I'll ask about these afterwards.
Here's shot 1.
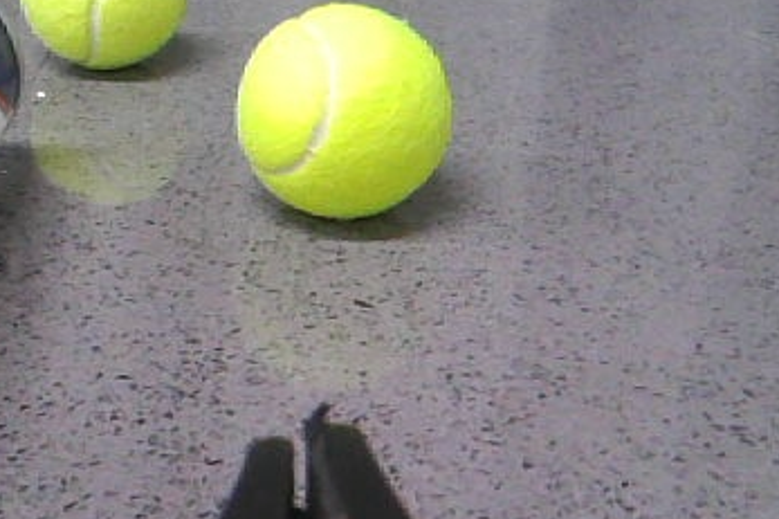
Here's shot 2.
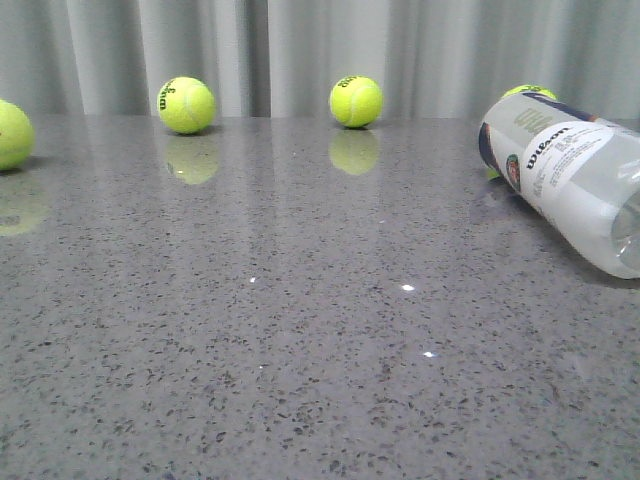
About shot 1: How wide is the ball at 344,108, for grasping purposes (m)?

0.066

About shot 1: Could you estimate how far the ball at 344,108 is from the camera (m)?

0.317

